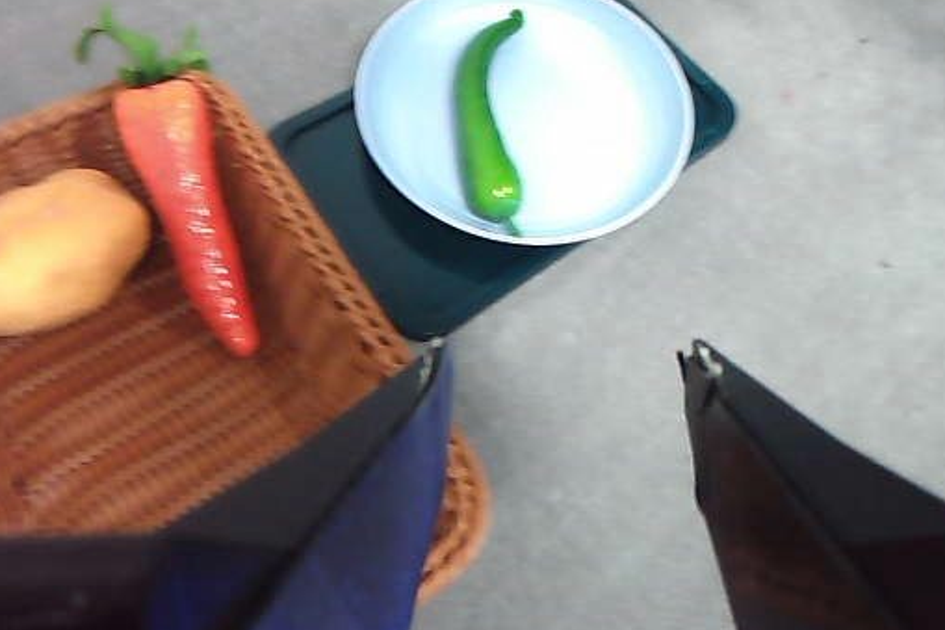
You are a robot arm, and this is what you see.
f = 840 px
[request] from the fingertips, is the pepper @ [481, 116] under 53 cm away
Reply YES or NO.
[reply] YES
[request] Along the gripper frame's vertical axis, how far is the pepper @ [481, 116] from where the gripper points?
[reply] down 5.5 cm
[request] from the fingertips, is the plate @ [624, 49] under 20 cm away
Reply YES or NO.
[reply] NO
